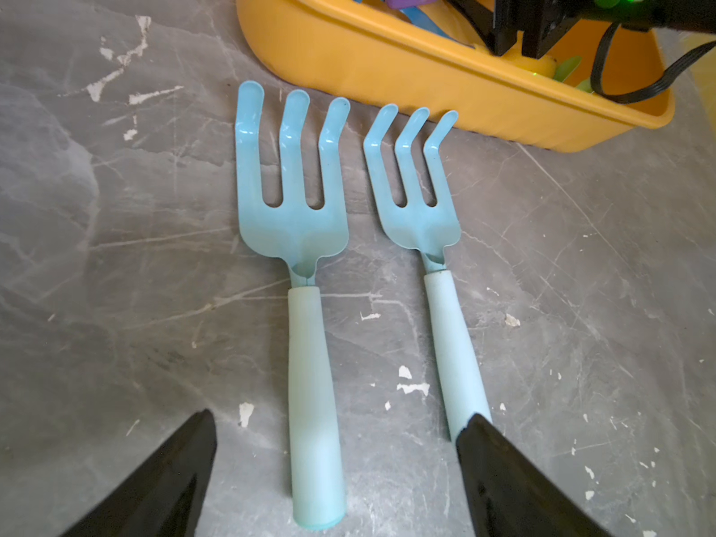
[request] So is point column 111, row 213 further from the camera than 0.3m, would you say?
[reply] no
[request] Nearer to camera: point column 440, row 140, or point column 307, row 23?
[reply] point column 307, row 23
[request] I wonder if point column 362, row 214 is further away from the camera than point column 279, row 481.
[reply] yes
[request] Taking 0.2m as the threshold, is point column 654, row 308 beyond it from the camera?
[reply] yes
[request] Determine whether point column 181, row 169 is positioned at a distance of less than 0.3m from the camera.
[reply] yes
